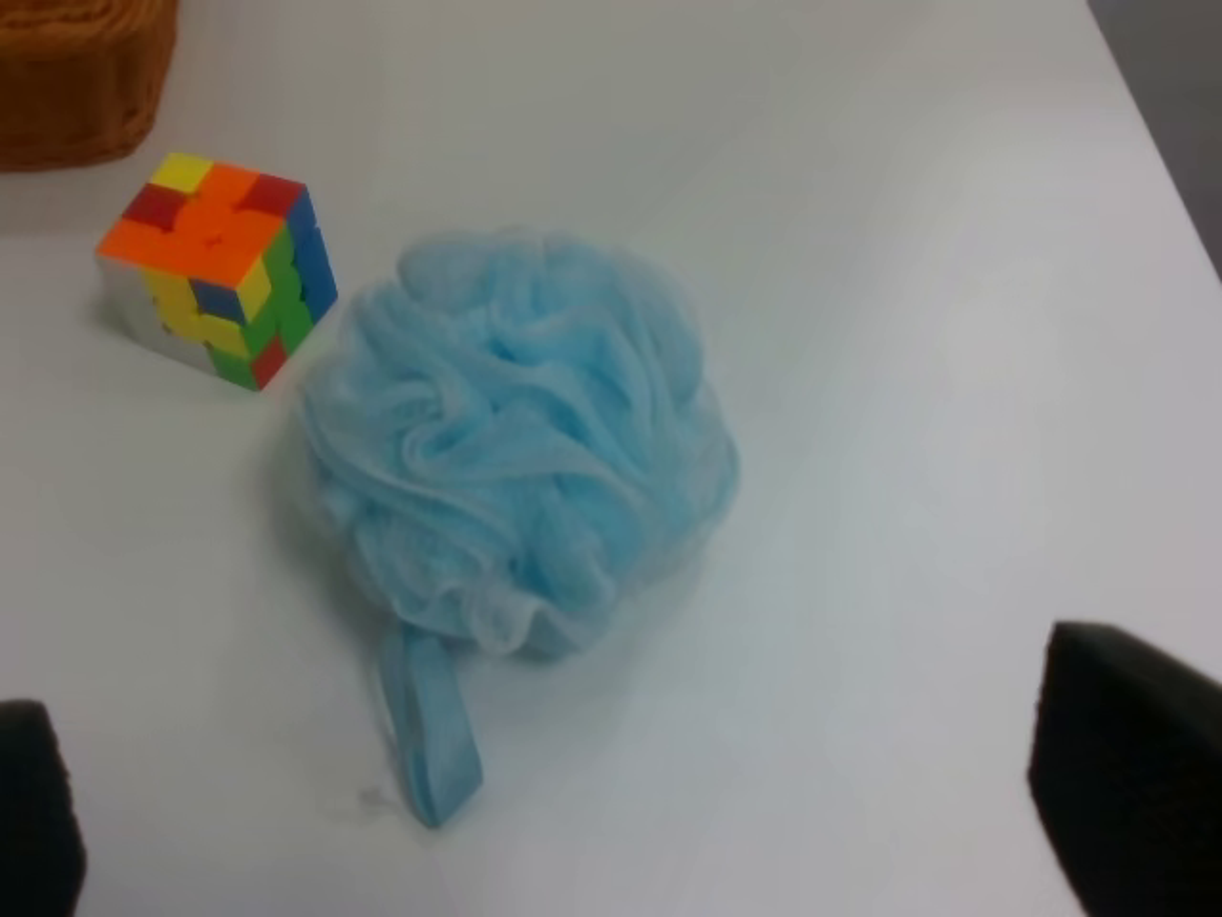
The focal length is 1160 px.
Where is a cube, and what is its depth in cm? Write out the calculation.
Pixel: (214, 262)
Edge pixels: (157, 351), (288, 179)
Size in the image = √((288 - 157)² + (351 - 179)²) = 216 px
Physical size ≈ 7.2 cm
Depth = focal length · physical size / size in the image = 1160 · 7.2 / 216 = 38.7 cm
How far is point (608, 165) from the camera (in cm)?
44.6
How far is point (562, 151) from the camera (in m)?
0.452
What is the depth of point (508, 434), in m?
0.290
